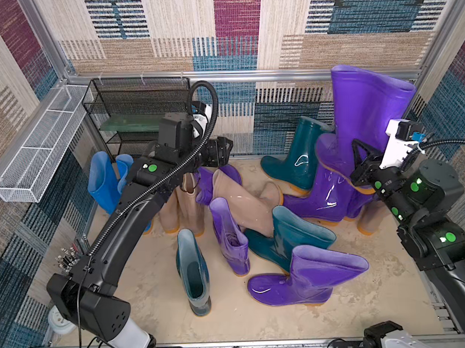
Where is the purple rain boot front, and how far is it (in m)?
(327, 265), 0.637 m
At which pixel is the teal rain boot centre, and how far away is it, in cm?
(291, 230), 71.2 cm
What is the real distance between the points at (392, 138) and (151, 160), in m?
0.440
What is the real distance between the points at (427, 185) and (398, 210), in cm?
8.5
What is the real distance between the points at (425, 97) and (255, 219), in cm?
72.6
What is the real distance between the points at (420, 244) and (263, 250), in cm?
50.6
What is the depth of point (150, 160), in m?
0.523
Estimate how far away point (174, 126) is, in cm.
51.2
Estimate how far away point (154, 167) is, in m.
0.505
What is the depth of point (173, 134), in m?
0.517
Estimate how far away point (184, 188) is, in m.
0.611
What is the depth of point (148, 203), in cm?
47.9
